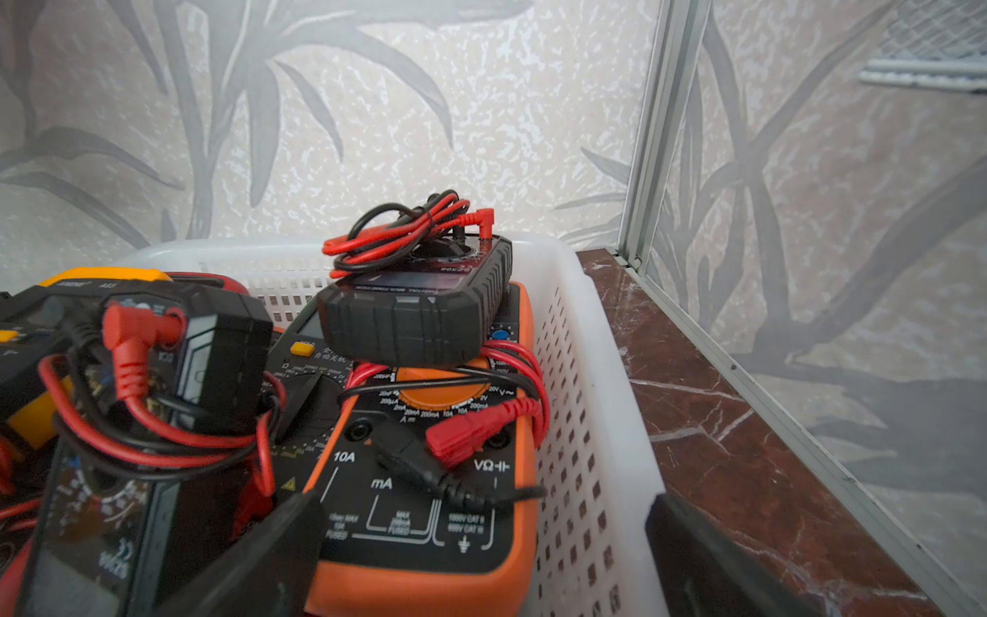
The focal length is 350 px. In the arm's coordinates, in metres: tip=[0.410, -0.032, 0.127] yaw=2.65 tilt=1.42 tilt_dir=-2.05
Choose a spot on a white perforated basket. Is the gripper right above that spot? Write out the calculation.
White perforated basket: at (598, 470)
Going straight down, the gripper lands at: (485, 515)
Gap right in the image ≈ 0.040 m
Gap up in the image ≈ 0.026 m
Image right, in the arm's axes = (cos(yaw), sin(yaw)) = (cos(2.65), sin(2.65)) = (-0.882, 0.472)
Image up, in the arm's axes = (-sin(yaw), cos(yaw)) = (-0.472, -0.882)
Move = gap right × image right + gap up × image up = 0.040 × (-0.882, 0.472) + 0.026 × (-0.472, -0.882) = (-0.048, -0.004) m
Goal = tip + move = (0.410, -0.032) + (-0.048, -0.004) = (0.362, -0.036) m
Length of the move = √((-0.048)² + (-0.004)²) = 0.048 m
Lined up (within 0.02 m)? 0.048 ≥ 0.02, so no
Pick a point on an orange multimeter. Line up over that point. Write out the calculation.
Orange multimeter: at (413, 556)
Going straight down, the gripper lands at: (485, 515)
Gap right in the image ≈ -0.019 m
Gap up in the image ≈ -0.009 m
Image right, in the arm's axes = (cos(yaw), sin(yaw)) = (cos(2.65), sin(2.65)) = (-0.882, 0.472)
Image up, in the arm's axes = (-sin(yaw), cos(yaw)) = (-0.472, -0.882)
Move = gap right × image right + gap up × image up = -0.019 × (-0.882, 0.472) + (-0.009) × (-0.472, -0.882) = (0.021, -0.001) m
Goal = tip + move = (0.410, -0.032) + (0.021, -0.001) = (0.431, -0.033) m
Length of the move = √(0.021² + (-0.001)²) = 0.021 m
Lined up already (within 0.02 m)? 0.021 ≥ 0.02, so no
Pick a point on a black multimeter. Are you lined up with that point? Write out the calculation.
Black multimeter: at (409, 313)
Going straight down, the gripper lands at: (485, 515)
Gap right in the image ≈ -0.024 m
Gap up in the image ≈ 0.045 m
Image right, in the arm's axes = (cos(yaw), sin(yaw)) = (cos(2.65), sin(2.65)) = (-0.882, 0.472)
Image up, in the arm's axes = (-sin(yaw), cos(yaw)) = (-0.472, -0.882)
Move = gap right × image right + gap up × image up = -0.024 × (-0.882, 0.472) + 0.045 × (-0.472, -0.882) = (0.000, -0.051) m
Goal = tip + move = (0.410, -0.032) + (0.000, -0.051) = (0.410, -0.083) m
Length of the move = √(0.000² + (-0.051)²) = 0.051 m
Lined up (within 0.02 m)? 0.051 ≥ 0.02, so no
